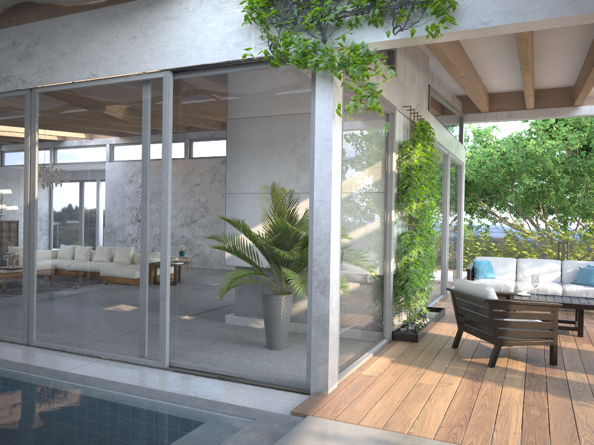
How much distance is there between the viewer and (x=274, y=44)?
404 cm

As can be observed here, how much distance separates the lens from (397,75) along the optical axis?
19.5ft

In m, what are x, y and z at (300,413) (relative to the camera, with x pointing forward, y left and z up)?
(3.62, -0.03, -1.35)

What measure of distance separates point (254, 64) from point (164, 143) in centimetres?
110

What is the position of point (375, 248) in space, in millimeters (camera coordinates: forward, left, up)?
(5327, -808, -267)

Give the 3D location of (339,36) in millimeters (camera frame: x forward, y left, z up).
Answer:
(3908, -320, 1412)

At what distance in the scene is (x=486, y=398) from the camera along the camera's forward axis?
3.99m

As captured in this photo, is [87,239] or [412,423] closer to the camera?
[412,423]

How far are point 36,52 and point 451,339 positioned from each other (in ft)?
18.1

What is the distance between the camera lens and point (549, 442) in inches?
126

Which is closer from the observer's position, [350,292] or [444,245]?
[350,292]

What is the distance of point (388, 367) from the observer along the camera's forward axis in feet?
15.7

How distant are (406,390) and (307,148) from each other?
212cm

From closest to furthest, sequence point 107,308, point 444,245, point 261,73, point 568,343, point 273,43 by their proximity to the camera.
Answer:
1. point 273,43
2. point 261,73
3. point 107,308
4. point 568,343
5. point 444,245

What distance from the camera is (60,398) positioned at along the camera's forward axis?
4.07m

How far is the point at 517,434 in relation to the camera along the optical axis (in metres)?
3.31

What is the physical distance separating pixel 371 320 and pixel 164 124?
280 centimetres

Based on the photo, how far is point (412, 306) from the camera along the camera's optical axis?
5930mm

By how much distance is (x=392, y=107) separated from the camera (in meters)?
5.70

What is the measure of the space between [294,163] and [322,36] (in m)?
1.01

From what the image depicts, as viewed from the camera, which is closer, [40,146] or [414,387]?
[414,387]

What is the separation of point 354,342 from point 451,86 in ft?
22.8

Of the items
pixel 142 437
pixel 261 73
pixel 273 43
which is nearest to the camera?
pixel 142 437
